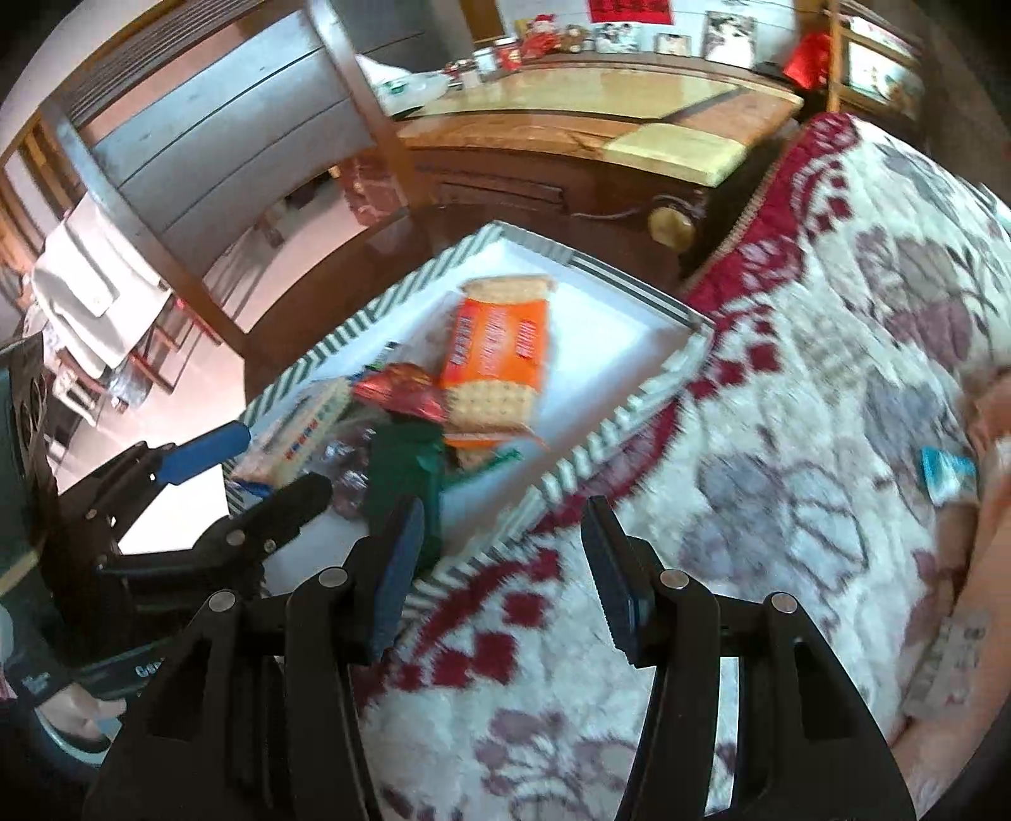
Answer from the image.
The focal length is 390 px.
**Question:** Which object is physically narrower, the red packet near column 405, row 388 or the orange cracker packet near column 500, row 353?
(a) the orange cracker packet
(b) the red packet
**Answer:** (b)

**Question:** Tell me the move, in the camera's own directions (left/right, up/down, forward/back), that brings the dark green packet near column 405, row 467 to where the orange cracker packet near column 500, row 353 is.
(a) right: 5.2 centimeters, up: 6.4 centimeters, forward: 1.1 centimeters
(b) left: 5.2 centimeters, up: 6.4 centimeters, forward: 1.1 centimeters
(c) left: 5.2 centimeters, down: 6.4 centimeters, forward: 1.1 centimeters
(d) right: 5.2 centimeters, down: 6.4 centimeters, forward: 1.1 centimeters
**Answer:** (a)

